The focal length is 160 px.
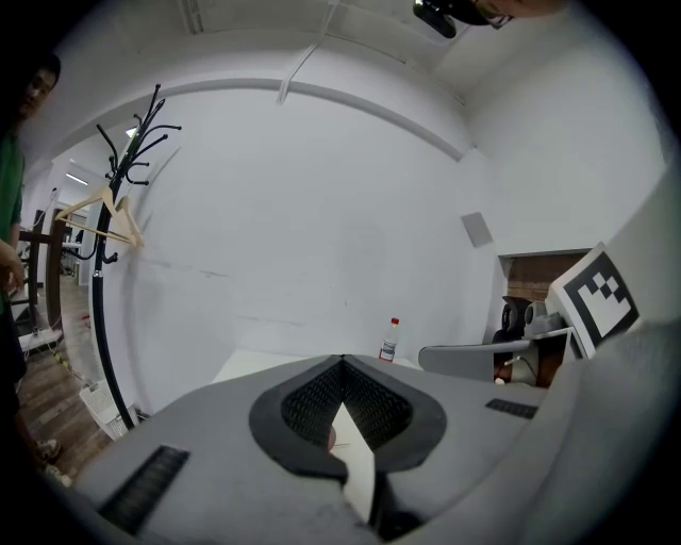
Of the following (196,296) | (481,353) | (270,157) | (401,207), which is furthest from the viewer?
(401,207)

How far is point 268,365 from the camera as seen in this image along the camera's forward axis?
20.84 inches

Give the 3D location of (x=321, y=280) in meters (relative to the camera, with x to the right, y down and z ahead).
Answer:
(-0.084, 0.041, 0.693)

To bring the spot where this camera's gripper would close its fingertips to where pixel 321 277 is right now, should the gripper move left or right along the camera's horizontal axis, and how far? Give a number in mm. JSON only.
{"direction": "left", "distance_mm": 92}

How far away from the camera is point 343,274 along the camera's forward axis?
0.71 metres

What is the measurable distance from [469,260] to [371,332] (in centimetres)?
83.7

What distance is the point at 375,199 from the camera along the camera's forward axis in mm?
758

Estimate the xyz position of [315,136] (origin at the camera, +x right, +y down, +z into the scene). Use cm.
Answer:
(-13.4, -70.4, 69.1)

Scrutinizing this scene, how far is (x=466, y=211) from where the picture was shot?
2.909ft

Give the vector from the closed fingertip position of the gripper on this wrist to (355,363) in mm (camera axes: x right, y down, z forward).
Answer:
(2, 7, -14)

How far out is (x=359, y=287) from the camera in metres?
0.73

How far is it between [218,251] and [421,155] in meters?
1.27

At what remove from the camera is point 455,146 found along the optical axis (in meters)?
0.86

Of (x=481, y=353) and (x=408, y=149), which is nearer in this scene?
(x=481, y=353)

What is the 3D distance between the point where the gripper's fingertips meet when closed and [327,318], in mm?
611

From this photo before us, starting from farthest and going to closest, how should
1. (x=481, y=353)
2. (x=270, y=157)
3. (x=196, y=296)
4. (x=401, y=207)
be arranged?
(x=401, y=207) → (x=270, y=157) → (x=196, y=296) → (x=481, y=353)

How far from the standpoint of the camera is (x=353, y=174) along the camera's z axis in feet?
2.41

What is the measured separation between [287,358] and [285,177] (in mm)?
808

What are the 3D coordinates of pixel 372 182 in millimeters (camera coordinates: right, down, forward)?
(164, -457, 758)

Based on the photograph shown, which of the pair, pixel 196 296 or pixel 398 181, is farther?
pixel 398 181

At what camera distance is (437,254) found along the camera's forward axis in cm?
84.7

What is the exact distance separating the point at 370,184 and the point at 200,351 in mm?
1158

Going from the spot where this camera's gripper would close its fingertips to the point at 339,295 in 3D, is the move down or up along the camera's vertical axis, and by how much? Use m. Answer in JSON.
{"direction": "down", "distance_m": 0.056}

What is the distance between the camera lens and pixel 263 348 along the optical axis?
62.4cm

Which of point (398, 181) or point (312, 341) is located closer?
point (312, 341)

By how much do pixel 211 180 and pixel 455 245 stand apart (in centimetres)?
140.5

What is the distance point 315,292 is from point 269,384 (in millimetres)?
627
